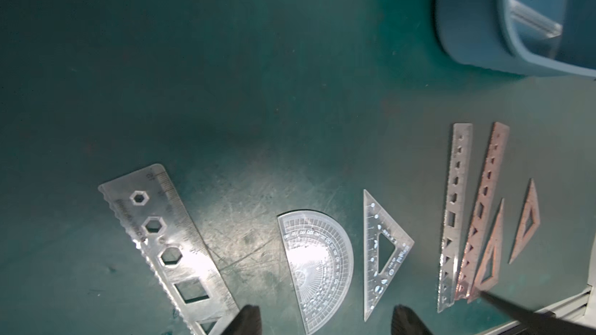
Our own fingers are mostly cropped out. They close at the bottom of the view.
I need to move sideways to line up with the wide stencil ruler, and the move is 0.094 m left.
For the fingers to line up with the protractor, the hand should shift 0.007 m left.
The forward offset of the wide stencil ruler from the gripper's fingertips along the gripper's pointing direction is 0.054 m.
